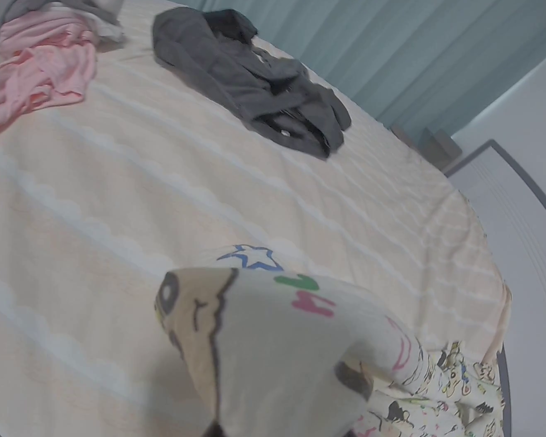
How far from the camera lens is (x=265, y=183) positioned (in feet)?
0.801

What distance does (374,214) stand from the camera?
1.158 feet

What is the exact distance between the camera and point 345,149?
1.548 feet

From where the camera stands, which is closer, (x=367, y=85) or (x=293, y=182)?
(x=293, y=182)

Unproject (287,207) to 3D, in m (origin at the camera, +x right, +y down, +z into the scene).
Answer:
(0.016, -0.012, 0.239)

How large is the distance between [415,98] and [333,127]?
1.334 meters

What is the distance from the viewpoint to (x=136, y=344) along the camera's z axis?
101mm

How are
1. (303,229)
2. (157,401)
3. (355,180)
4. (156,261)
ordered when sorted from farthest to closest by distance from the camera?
(355,180) → (303,229) → (156,261) → (157,401)

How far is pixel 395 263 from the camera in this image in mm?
300

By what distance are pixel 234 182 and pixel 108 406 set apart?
0.210m

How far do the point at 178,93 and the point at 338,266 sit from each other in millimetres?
313

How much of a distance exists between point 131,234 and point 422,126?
5.957 ft

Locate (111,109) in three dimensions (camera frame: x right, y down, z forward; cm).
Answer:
(-18.0, -13.1, 20.0)

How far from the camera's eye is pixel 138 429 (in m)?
0.071

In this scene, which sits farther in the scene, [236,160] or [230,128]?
[230,128]

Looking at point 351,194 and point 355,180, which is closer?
point 351,194

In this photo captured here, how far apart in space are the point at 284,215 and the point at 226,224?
2.71 inches

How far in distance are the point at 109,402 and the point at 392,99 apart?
168.4 centimetres

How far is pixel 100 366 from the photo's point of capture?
8.3 centimetres

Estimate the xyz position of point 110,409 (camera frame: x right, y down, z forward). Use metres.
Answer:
(-0.092, 0.100, 0.071)

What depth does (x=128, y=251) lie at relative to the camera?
131mm

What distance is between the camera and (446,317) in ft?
0.996

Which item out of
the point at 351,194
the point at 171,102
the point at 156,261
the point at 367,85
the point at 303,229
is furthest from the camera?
the point at 367,85
